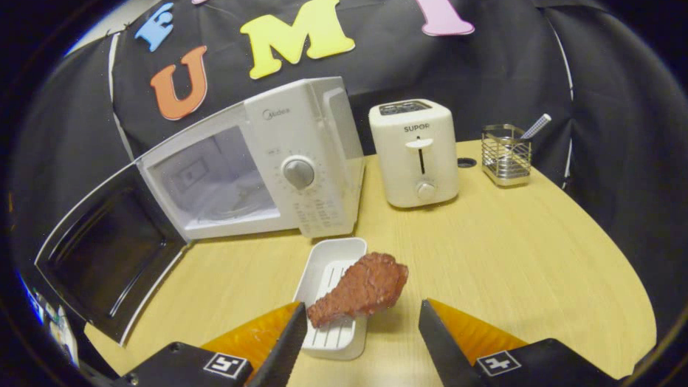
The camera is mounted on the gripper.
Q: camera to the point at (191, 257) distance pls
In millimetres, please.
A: around 409 millimetres
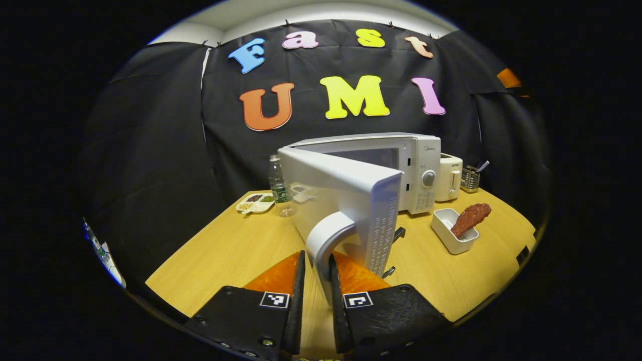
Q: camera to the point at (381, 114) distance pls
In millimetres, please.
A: around 709 millimetres
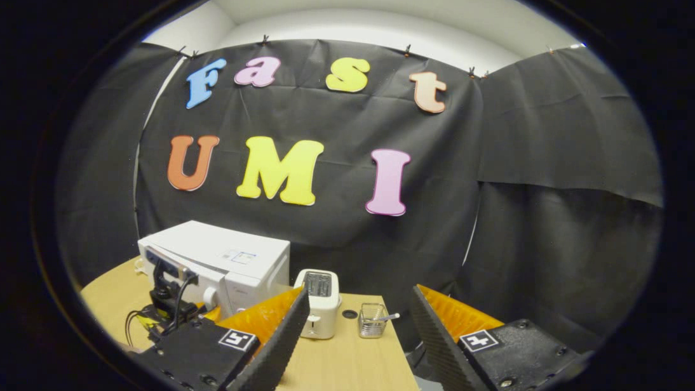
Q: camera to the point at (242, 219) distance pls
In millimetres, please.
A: around 818 millimetres
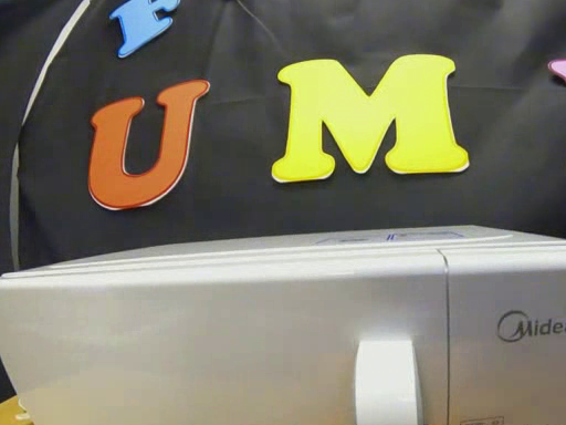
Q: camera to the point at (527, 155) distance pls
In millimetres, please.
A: around 494 millimetres
